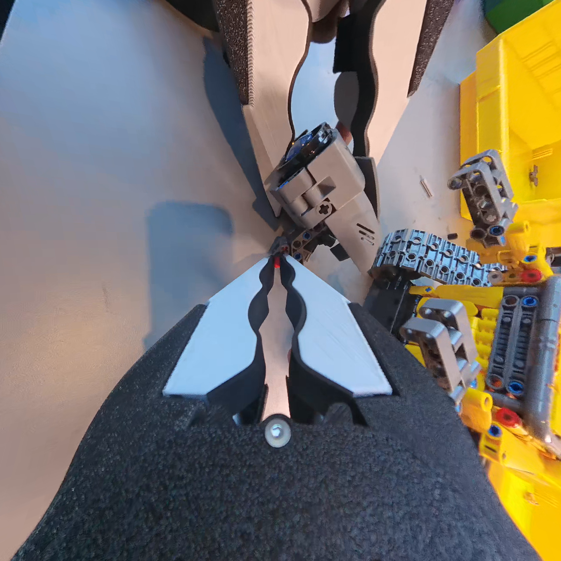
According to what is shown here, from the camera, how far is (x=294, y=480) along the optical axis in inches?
1.76

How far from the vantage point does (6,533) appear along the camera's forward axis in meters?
0.102

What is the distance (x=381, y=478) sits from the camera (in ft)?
0.148

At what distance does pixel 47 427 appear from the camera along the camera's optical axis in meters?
0.110

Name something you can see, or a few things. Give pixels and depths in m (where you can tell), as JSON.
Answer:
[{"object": "red pin", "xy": [276, 263]}, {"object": "yellow tracked model", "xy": [473, 303], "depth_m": 0.149}]

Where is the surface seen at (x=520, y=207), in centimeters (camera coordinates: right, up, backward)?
(25.2, 7.7, -24.8)

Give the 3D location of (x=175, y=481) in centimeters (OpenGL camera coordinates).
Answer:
(-2.0, -3.8, -4.4)

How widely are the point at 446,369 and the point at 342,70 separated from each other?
6.43 inches

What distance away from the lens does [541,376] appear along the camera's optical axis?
108mm

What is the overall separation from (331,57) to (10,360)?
304 millimetres

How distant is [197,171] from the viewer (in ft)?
0.489

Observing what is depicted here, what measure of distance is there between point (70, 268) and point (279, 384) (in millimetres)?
141

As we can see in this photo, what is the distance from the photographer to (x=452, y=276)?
17.9cm

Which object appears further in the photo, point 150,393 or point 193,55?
point 193,55

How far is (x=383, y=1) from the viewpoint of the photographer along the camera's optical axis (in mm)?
96

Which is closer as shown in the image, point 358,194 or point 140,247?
point 358,194

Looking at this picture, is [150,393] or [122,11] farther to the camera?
[122,11]

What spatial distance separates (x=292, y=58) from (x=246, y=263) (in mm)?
108
